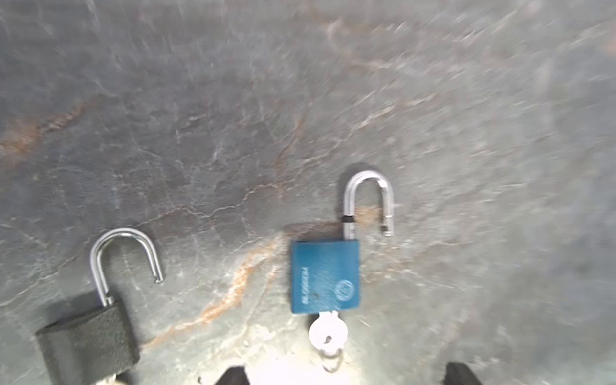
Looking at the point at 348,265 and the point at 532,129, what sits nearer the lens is the point at 348,265.
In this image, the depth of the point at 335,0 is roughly 7.5 inches.
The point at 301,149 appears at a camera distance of 7.3 inches.
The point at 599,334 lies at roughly 9.0 inches from the camera.
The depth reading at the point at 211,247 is 6.9 inches.
